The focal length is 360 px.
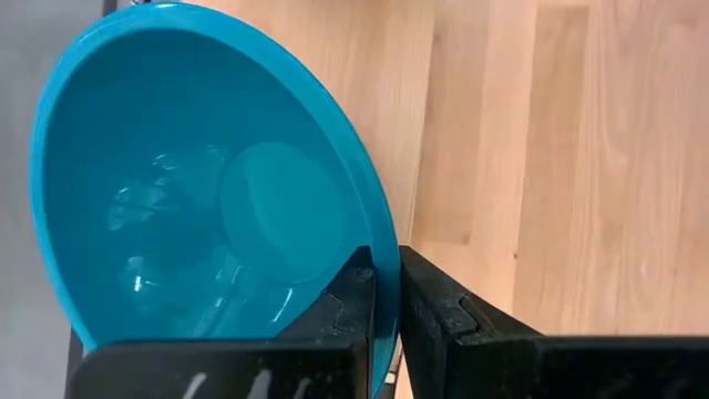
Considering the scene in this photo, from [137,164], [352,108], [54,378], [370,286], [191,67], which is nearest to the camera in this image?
[370,286]

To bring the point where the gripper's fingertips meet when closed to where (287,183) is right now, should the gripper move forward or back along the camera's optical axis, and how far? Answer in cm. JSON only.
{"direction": "forward", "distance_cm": 4.6}

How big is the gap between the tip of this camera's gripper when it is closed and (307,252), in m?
0.06

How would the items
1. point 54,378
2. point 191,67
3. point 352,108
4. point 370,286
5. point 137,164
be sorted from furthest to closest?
point 54,378 > point 352,108 > point 137,164 > point 191,67 > point 370,286

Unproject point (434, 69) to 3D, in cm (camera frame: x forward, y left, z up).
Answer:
(38.5, -8.3, 14.4)

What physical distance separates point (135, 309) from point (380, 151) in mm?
163

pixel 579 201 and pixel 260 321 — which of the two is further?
pixel 579 201

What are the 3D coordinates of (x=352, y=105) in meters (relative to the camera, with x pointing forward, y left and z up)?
(0.245, 0.003, 0.067)

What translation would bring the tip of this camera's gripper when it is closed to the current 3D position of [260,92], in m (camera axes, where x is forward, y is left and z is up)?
(0.027, 0.047, 0.061)

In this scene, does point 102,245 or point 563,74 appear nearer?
point 102,245

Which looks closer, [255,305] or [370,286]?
[370,286]

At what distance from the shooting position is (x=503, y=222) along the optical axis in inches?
14.42

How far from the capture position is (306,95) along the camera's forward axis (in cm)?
9.0

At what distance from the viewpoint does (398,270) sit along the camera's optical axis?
93mm

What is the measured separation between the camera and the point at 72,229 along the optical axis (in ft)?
0.51

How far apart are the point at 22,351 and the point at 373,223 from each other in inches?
83.51

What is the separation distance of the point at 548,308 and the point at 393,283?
0.33 m

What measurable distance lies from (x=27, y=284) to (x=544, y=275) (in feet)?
6.57

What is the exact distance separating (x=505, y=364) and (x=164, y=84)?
5.64 inches

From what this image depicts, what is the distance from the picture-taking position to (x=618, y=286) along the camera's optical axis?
343 mm

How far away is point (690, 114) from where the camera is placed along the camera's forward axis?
1.101 ft

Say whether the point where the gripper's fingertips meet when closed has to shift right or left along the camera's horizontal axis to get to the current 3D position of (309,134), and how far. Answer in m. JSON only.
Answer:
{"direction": "left", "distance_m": 0.029}

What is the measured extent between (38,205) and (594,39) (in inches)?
17.84

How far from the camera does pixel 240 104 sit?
143 mm

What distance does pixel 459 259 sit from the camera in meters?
0.37

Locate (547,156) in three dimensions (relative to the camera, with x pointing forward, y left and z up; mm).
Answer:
(360, -192, 47)

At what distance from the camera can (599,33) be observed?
0.35 m
